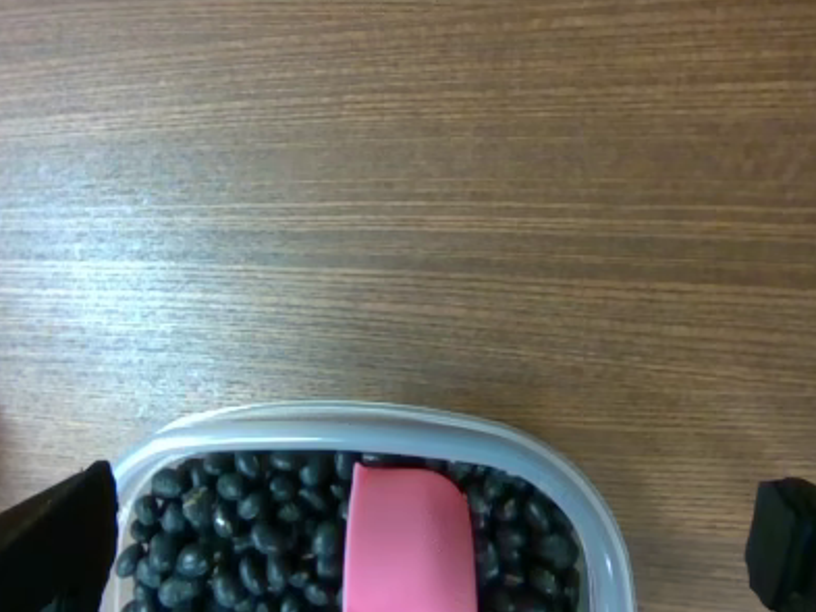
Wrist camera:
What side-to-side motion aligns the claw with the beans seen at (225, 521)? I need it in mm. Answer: 65 millimetres to the left
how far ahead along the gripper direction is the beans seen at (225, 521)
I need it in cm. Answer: 7.5 centimetres
